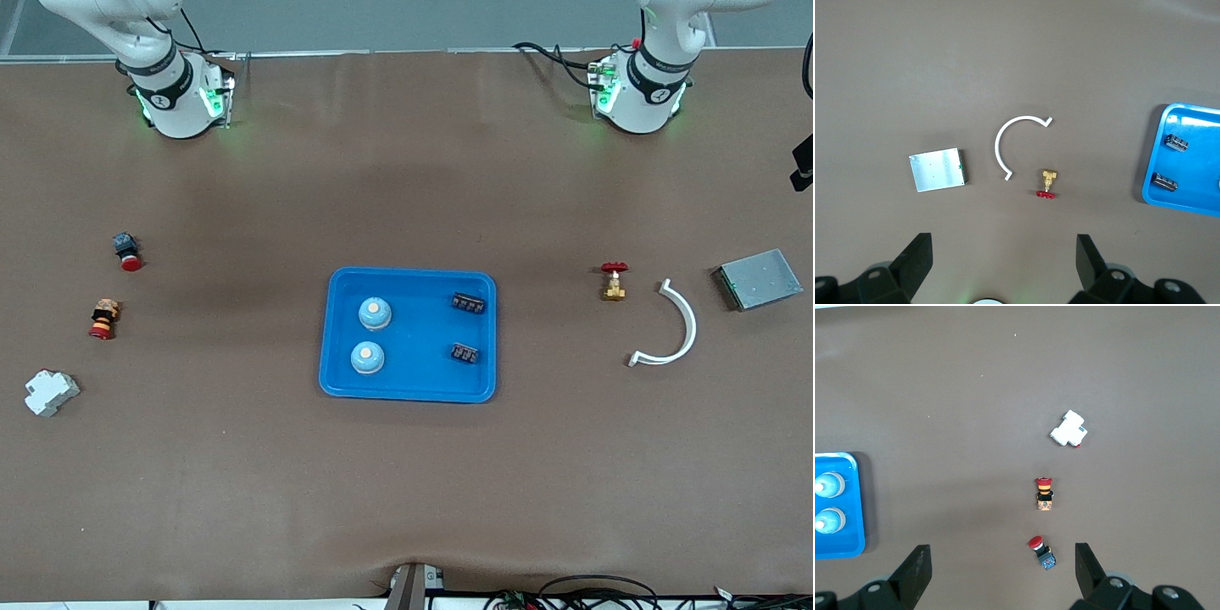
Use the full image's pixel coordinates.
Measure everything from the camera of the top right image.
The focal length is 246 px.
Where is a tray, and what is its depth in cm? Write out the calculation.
Location: (1195, 165)
Endpoints: (1175, 209), (1193, 105)
Apparent size = √((1193 − 1175)² + (209 − 105)²) = 106 px
Actual size ≈ 26.3 cm
Distance = focal length × actual size / apparent size = 246 × 26.3 / 106 = 61.0 cm
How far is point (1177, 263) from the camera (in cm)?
68.2
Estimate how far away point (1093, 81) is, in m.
0.620
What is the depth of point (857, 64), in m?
0.637
